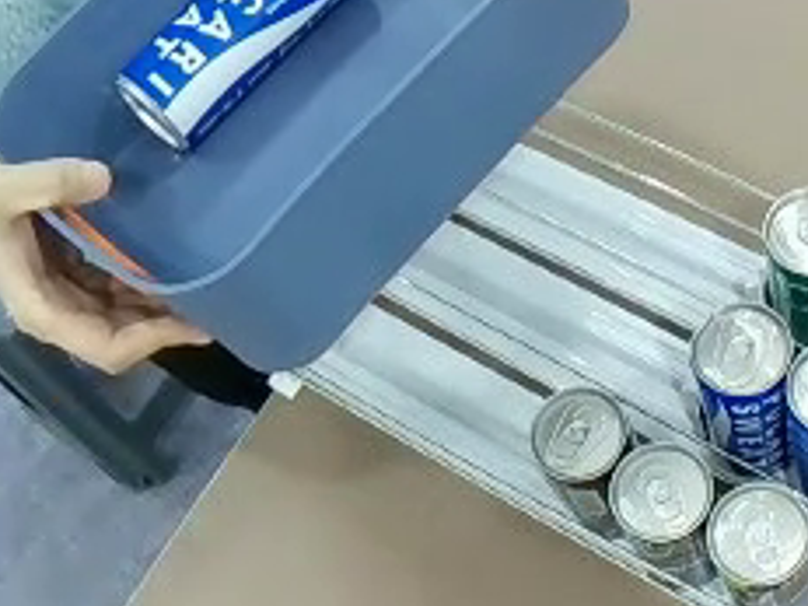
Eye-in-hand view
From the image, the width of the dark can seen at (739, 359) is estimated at 43 millimetres.
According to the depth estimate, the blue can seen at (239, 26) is 609 millimetres from the camera.
